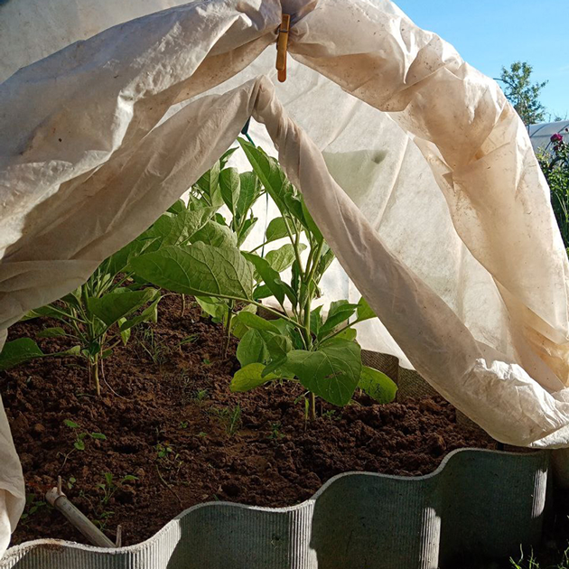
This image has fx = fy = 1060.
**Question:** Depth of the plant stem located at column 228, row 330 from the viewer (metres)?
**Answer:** 1.700 m.

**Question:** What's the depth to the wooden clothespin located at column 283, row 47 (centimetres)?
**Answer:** 114.7 cm.

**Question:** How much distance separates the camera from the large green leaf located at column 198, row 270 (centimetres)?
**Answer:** 132.4 cm.

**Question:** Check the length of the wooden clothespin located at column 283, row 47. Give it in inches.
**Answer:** 2.9 in.

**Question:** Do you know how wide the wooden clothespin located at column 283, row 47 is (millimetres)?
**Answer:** 12 mm.

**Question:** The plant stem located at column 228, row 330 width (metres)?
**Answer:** 0.009 m.

